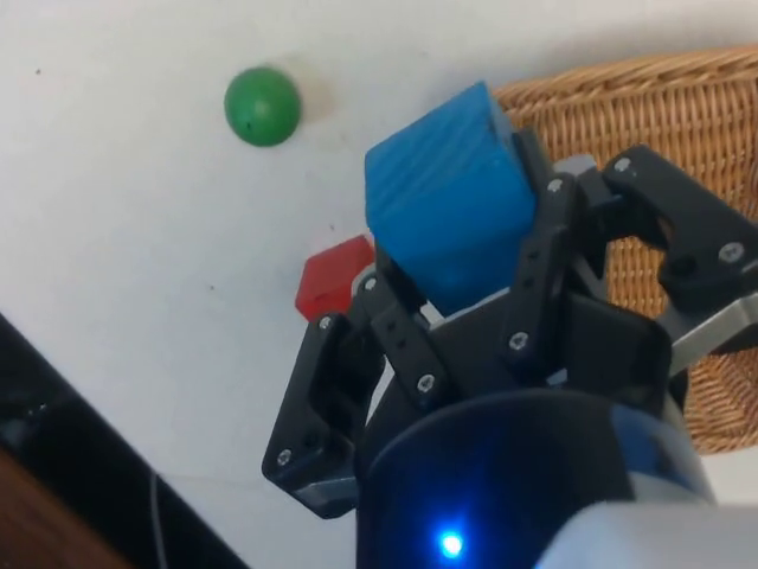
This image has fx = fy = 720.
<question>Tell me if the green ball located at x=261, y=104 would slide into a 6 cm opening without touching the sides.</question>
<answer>Yep.</answer>
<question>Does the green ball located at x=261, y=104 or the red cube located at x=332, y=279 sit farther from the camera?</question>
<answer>Seen from the camera, of the green ball located at x=261, y=104 and the red cube located at x=332, y=279 the further one is the red cube.</answer>
